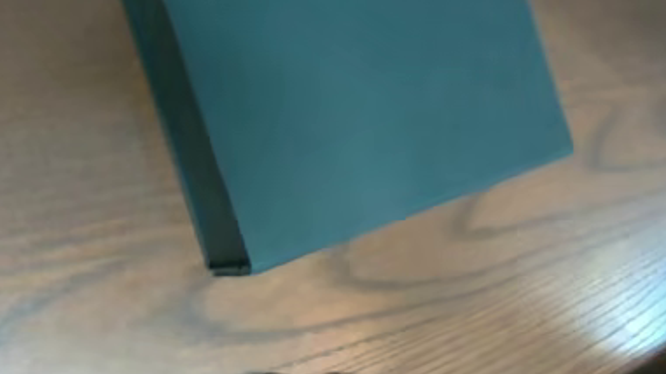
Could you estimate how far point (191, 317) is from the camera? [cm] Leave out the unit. 30.4
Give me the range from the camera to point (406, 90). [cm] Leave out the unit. 28.4
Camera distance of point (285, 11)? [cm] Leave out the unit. 26.2
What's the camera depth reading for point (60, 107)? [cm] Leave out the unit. 29.0
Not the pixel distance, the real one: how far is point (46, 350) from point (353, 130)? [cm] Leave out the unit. 18.6
